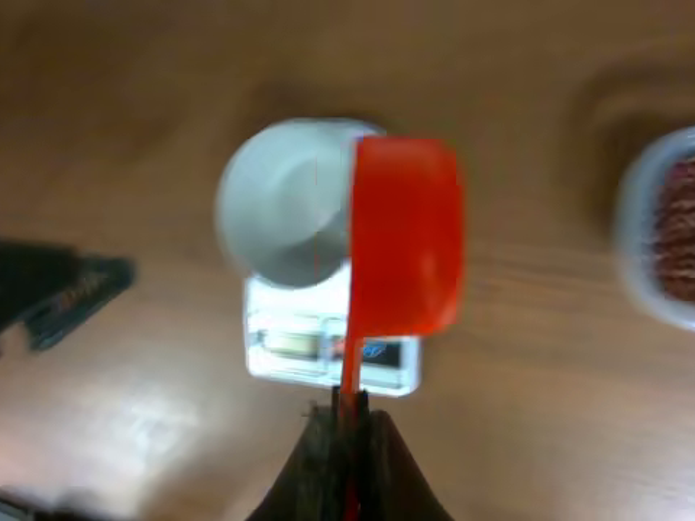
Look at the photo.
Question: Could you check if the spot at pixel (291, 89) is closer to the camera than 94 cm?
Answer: yes

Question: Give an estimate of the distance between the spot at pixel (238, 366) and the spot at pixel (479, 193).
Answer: About 27.9 cm, straight-line.

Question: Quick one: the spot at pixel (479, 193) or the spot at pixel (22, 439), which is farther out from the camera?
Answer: The spot at pixel (22, 439), by depth.

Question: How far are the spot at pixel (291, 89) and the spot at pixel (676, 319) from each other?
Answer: About 34.9 cm.

